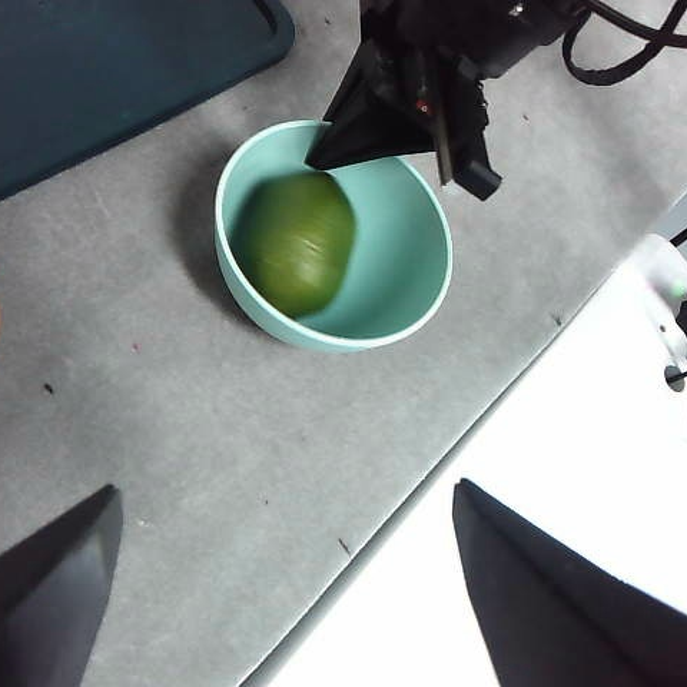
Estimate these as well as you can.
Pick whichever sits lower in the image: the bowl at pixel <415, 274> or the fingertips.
the fingertips
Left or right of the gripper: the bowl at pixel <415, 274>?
right
